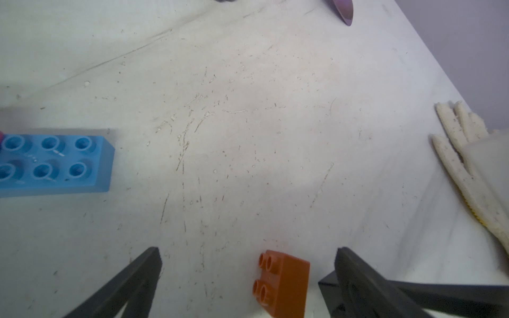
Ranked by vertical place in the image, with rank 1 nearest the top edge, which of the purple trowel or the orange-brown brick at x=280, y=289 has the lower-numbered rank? The purple trowel.
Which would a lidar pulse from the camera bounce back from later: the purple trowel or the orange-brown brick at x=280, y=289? The purple trowel.
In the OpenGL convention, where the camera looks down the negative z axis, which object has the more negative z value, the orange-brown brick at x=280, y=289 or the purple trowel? The purple trowel.
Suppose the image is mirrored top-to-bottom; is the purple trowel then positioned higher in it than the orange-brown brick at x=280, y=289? No.
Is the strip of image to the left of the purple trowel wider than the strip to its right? Yes.
